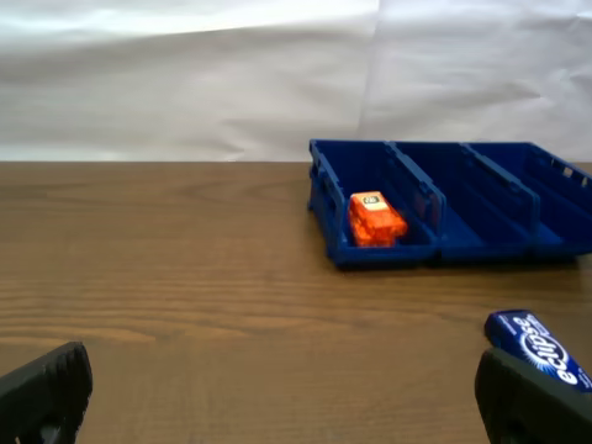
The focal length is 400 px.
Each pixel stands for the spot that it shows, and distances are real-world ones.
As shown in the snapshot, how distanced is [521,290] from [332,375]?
0.736 feet

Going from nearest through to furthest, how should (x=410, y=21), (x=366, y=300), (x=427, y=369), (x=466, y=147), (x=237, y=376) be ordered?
(x=237, y=376), (x=427, y=369), (x=366, y=300), (x=466, y=147), (x=410, y=21)

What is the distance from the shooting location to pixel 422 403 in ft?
0.920

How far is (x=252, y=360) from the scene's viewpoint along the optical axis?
29.9 centimetres

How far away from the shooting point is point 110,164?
1.885 ft

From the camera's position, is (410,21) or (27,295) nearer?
(27,295)

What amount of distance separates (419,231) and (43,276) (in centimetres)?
36.3

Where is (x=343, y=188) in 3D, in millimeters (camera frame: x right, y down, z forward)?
(60, -43, 515)

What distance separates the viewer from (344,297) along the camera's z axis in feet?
1.208

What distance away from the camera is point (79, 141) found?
56.3 cm

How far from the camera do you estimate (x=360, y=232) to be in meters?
0.409

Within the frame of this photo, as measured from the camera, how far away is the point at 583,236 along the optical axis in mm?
445

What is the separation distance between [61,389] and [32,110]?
0.576m

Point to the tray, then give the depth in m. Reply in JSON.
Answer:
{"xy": [581, 211], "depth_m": 0.449}

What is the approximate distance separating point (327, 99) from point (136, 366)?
0.440 m

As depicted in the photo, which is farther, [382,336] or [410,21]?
[410,21]

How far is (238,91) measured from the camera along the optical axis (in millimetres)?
558

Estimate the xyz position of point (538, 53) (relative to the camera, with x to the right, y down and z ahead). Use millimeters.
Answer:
(351, -245, 596)
